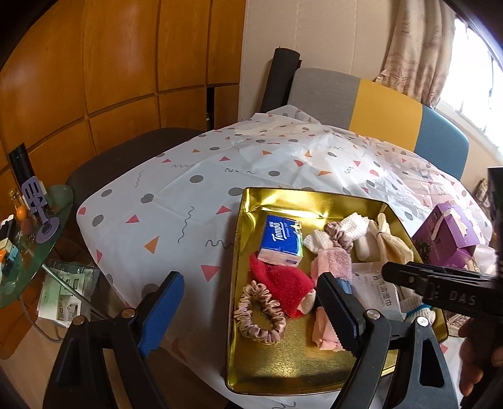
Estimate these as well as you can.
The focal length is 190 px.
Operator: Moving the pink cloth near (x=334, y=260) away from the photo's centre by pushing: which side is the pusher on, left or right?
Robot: Left.
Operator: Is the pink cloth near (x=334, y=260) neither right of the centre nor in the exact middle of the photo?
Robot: No.
